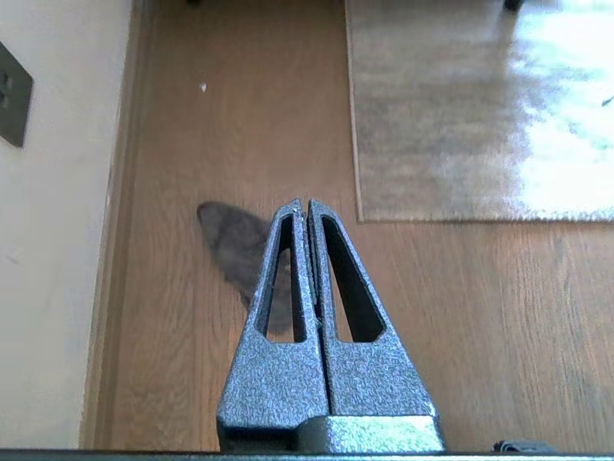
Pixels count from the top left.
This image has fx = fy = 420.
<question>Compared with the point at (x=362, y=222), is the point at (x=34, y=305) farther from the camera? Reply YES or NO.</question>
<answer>NO</answer>
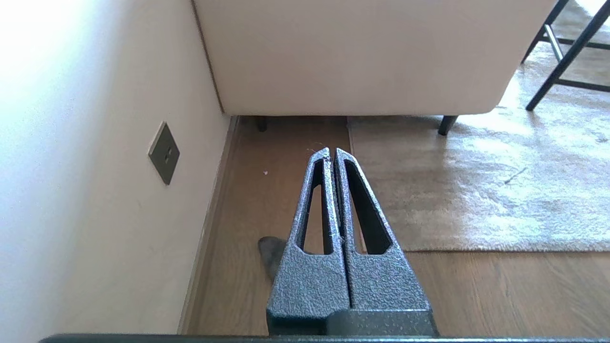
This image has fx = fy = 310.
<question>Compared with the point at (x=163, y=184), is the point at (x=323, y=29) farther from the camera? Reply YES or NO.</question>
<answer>YES</answer>
